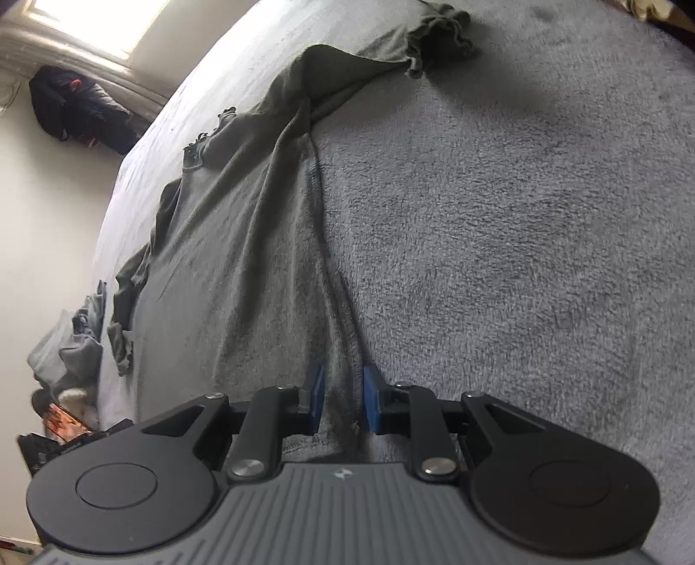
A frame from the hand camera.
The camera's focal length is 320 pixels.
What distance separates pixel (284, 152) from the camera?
Approximately 242 mm.
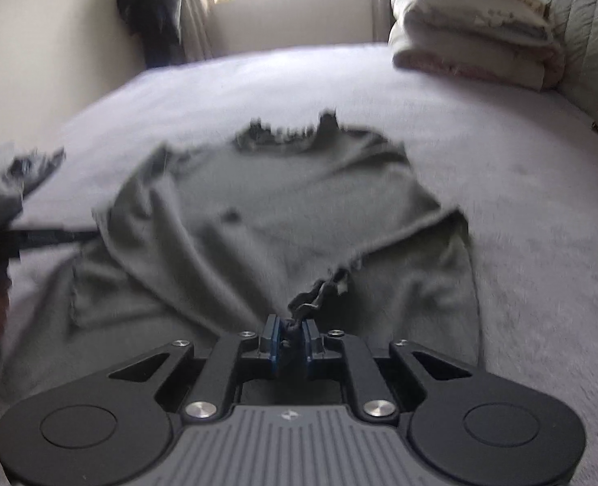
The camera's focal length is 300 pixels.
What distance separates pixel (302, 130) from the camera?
Approximately 386 mm.
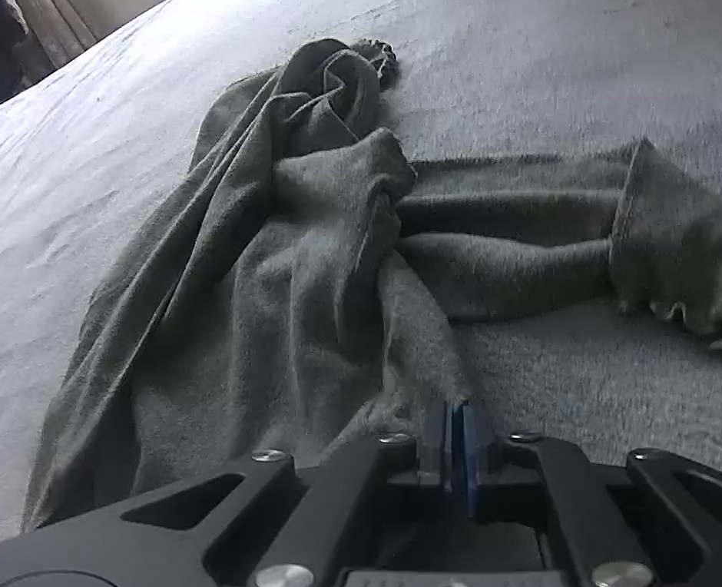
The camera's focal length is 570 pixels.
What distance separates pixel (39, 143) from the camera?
Approximately 893 mm.
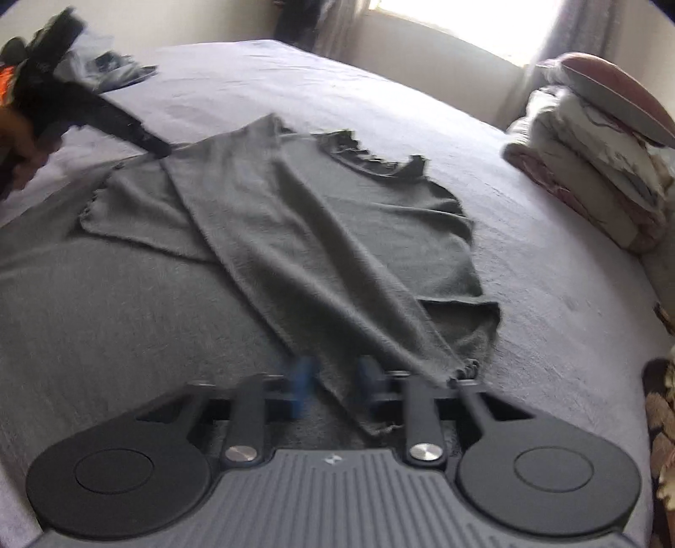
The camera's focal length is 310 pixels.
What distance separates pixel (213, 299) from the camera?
Approximately 173 mm.
